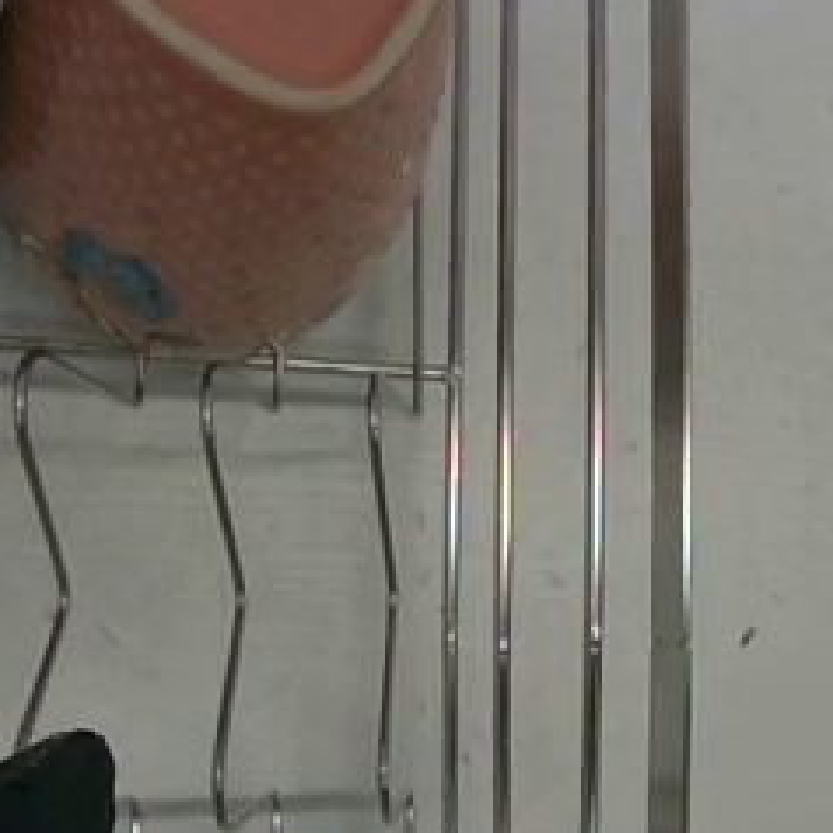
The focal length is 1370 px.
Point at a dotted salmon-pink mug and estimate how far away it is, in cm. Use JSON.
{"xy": [222, 54], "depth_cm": 18.9}
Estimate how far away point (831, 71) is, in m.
0.38
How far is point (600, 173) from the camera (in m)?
0.35
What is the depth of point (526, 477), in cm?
34.5
